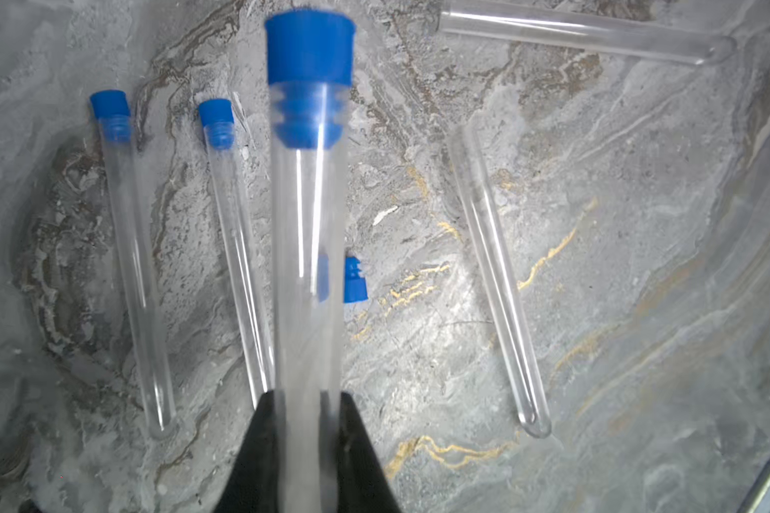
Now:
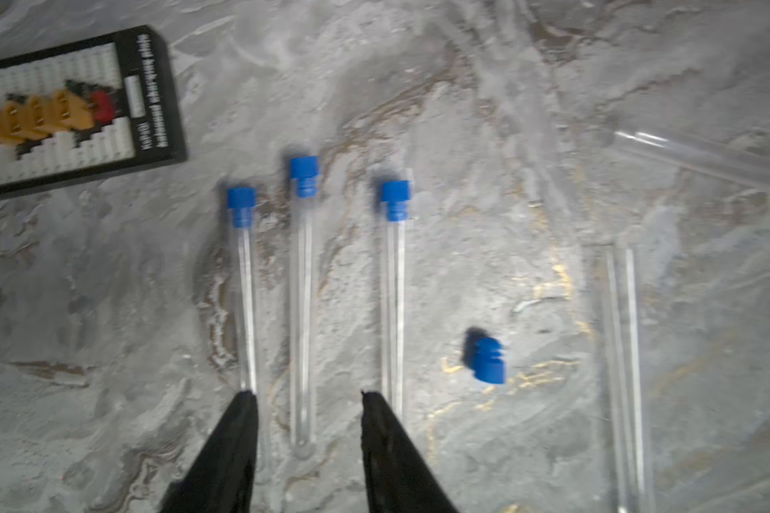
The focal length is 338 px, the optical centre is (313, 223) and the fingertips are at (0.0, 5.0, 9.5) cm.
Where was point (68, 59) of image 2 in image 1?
out of view
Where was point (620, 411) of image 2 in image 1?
[499, 309]
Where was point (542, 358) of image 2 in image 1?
[411, 269]
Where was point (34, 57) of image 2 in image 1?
out of view
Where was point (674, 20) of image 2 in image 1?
out of view
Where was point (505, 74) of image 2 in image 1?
out of view
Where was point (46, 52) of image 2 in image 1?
out of view
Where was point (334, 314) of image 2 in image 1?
[180, 267]
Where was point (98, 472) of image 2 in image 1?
out of view
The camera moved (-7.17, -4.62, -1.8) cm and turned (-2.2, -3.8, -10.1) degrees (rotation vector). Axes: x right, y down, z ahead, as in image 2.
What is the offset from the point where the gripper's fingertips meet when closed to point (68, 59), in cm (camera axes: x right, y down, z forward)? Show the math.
Same point in image 1: out of view, so can't triangulate
Depth ≈ 18.1 cm
Right of the camera ≈ -13.2 cm
Down from the camera ≈ -8.2 cm
From the fingertips = (right, down, depth) - fingertips = (-13.2, -8.2, 18.1) - (0.0, 5.0, 9.5) = (-13.2, -13.2, 8.6) cm
Between the fingers? no
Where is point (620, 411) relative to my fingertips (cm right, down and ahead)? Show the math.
Same point in image 1: (499, 309)
Lens distortion: small
Without the rotation = (499, 309) rotated by (2.2, 3.8, 10.1) degrees = (509, 332)
Parallax in x = 509 - 620 = -111 px
Pixels from centre = 509 - 313 = 196 px
Depth = (focal length · move right - pixels from centre · move ahead) / parallax = (338 · (-7.17) - 196 · (-1.8)) / (-111) = (-2423.46 - (-352.8)) / (-111) = -2070.66 / (-111) = 18.7 cm
Right of the camera ≈ 17.1 cm
Down from the camera ≈ 9.9 cm
From the fingertips = (right, down, depth) - fingertips = (17.1, 9.9, 18.7) - (0.0, 5.0, 9.5) = (17.1, 4.9, 9.2) cm
Between the fingers? no
